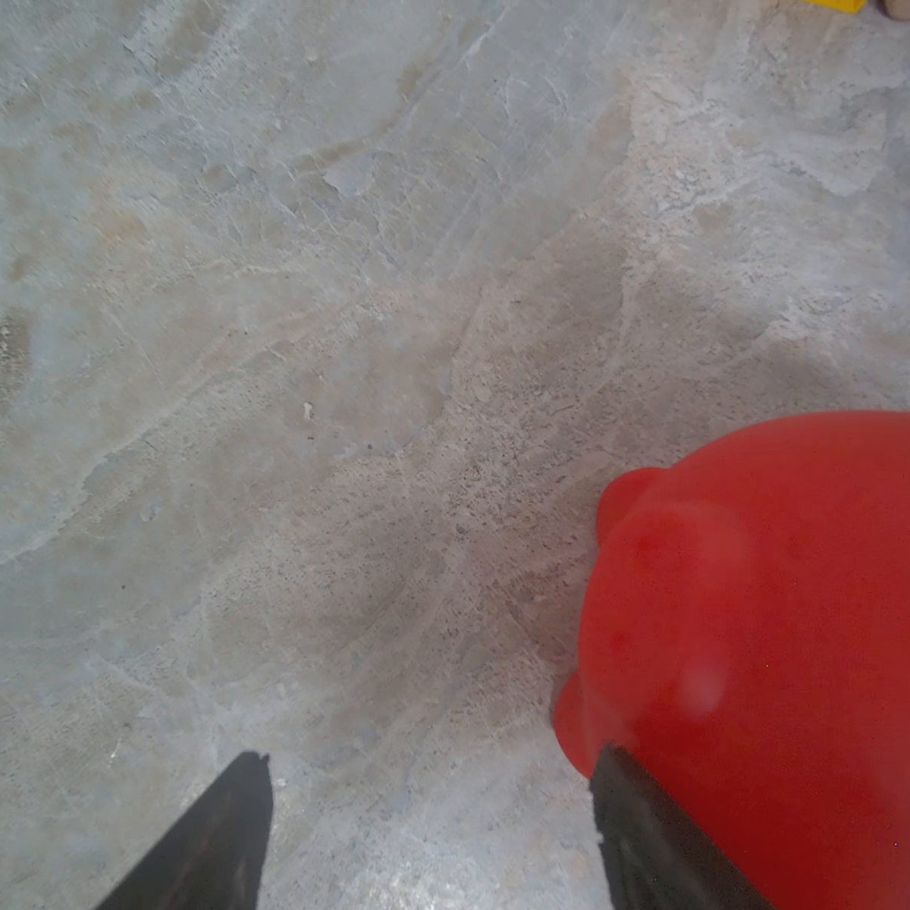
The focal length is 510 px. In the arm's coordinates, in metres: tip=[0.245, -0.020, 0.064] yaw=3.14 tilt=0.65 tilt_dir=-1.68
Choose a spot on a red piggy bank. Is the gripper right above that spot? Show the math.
Red piggy bank: at (886, 614)
Spot straight below the gripper: (421, 698)
Gap right in the picture ≈ 0.066 m
Gap up in the picture ≈ 0.027 m
Picture right, in the arm's axes = (cos(yaw), sin(yaw)) = (cos(3.14), sin(3.14)) = (-1.000, 0.002)
Picture up, in the arm's axes = (-sin(yaw), cos(yaw)) = (-0.002, -1.000)
Move = gap right × picture right + gap up × picture up = 0.066 × (-1.000, 0.002) + 0.027 × (-0.002, -1.000) = (-0.066, -0.027) m
New position = tip + move = (0.245, -0.020) + (-0.066, -0.027) = (0.179, -0.047) m
Length of the move = √((-0.066)² + (-0.027)²) = 0.071 m
Lined up (within 0.02 m)? 0.071 ≥ 0.02, so no
